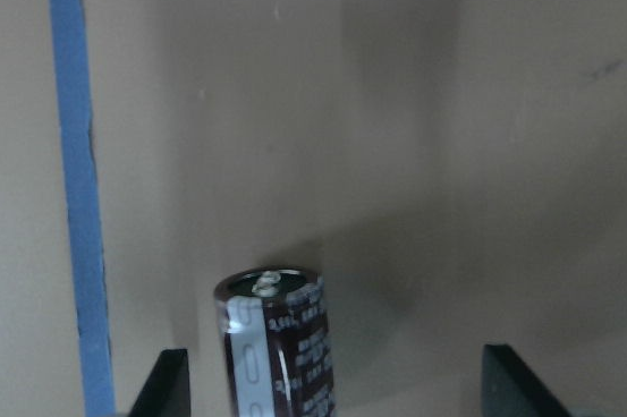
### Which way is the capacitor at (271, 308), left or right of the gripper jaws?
Measured against the claw, the capacitor at (271, 308) lies left.

